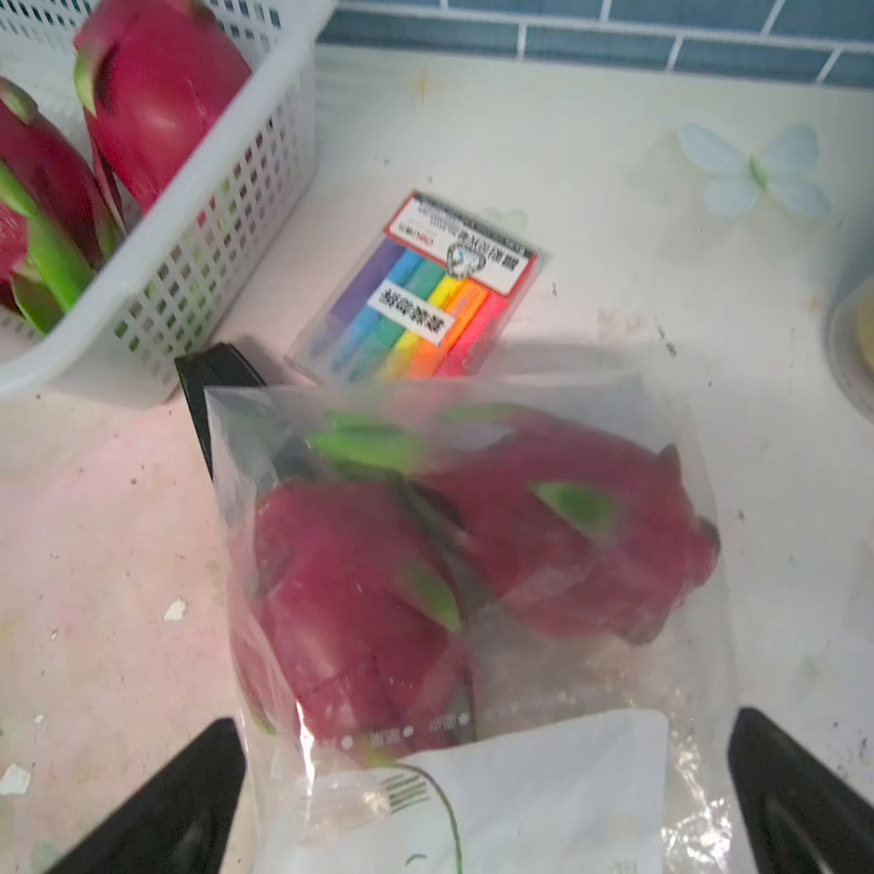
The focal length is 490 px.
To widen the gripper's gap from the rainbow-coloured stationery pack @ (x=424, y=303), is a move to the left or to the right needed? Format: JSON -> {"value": "right"}
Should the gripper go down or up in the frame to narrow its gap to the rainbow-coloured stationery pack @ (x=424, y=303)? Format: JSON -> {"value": "up"}
